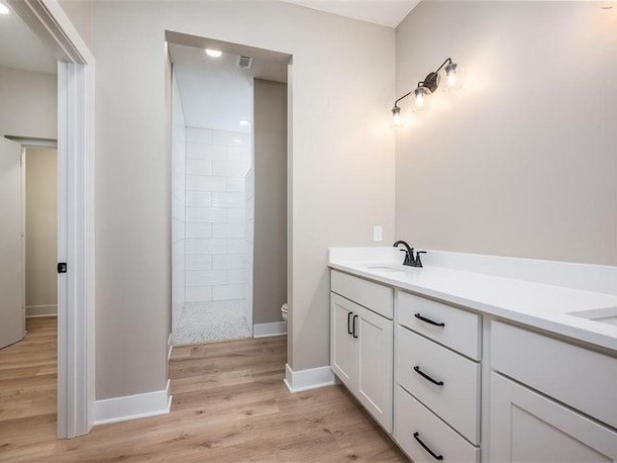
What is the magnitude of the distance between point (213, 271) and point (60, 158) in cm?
311

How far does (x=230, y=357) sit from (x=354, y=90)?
240cm

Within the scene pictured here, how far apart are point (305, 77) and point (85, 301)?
6.36 feet

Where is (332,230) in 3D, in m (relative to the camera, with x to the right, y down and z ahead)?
(0.18, 0.00, 2.06)

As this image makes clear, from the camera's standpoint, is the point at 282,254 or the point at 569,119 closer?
the point at 569,119

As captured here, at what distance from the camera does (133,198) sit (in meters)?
1.69

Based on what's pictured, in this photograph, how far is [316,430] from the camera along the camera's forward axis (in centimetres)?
156

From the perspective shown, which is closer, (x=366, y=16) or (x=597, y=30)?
(x=597, y=30)

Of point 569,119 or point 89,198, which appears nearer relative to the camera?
point 569,119

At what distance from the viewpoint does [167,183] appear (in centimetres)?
196

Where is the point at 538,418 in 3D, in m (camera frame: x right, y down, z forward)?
(0.60, 0.49, 0.73)

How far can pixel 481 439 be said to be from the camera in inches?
35.4

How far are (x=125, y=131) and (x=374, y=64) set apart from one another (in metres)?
1.79

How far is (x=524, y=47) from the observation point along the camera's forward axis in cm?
129

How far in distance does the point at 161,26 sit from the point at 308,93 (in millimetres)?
969

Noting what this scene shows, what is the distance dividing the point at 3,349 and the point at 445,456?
3728mm

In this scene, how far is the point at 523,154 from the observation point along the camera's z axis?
1.30 meters

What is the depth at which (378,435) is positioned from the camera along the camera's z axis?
4.99ft

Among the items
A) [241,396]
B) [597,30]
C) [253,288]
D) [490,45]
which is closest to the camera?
[597,30]

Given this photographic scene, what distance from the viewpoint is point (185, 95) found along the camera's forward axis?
3301 mm

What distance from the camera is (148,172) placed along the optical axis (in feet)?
5.61

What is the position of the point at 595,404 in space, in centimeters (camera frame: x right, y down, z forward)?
(64, 39, 62)

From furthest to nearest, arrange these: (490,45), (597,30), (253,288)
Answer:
(253,288) > (490,45) > (597,30)
